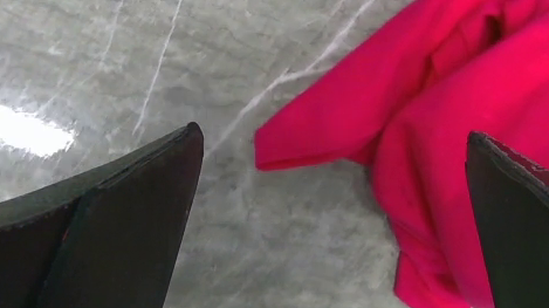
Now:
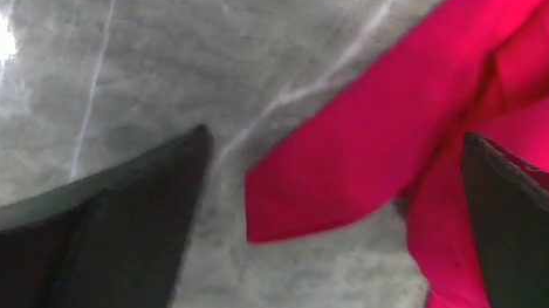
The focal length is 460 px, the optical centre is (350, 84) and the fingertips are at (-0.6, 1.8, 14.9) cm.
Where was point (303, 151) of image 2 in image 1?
[296, 114]
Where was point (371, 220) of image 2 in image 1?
[347, 184]
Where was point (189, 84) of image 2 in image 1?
[221, 62]
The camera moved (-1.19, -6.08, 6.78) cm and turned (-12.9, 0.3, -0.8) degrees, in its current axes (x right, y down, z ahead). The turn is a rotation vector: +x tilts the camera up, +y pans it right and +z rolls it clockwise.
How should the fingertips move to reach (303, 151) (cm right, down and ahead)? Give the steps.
In image 1: (296, 114)
Lens distortion: small
With the camera's turn undone = (296, 114) rotated by (12.9, -0.3, 0.8) degrees = (293, 9)
Shift in y = 9 - 151 = -142 px
Pixels from centre = 9 - 84 = -75 px
Depth = (focal length * move down - pixels from centre * move ahead) / shift = (460 * (-6.08) - (-75) * 6.78) / (-142) = (-2796.8 - (-508.5)) / (-142) = -2288.3 / (-142) = 16.1 cm
Right of the camera = (x - centre x) * depth / focal length = (303 - 350) * 16.1 / 460 = -1.6 cm
Down from the camera = (y - centre y) * depth / focal length = (151 - 84) * 16.1 / 460 = 2.3 cm
Offset = (right, down, depth) - fingertips = (-1.6, 2.3, 16.1) - (-0.6, 1.8, 14.9) = (-1.0, 0.5, 1.2) cm
Is that point where the fingertips would close? maybe
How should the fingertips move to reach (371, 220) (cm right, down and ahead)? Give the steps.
In image 1: (347, 184)
Lens distortion: small
With the camera's turn undone = (347, 184) rotated by (12.9, -0.3, 0.8) degrees = (344, 79)
Shift in y = 79 - 220 = -141 px
Pixels from centre = 79 - 84 = -5 px
Depth = (focal length * move down - pixels from centre * move ahead) / shift = (460 * (-6.08) - (-5) * 6.78) / (-141) = (-2796.8 - (-33.9)) / (-141) = -2762.9 / (-141) = 19.6 cm
Right of the camera = (x - centre x) * depth / focal length = (371 - 350) * 19.6 / 460 = 0.9 cm
Down from the camera = (y - centre y) * depth / focal length = (220 - 84) * 19.6 / 460 = 5.8 cm
Offset = (right, down, depth) - fingertips = (0.9, 5.8, 19.6) - (-0.6, 1.8, 14.9) = (1.5, 4.0, 4.7) cm
Is that point where the fingertips would close? no
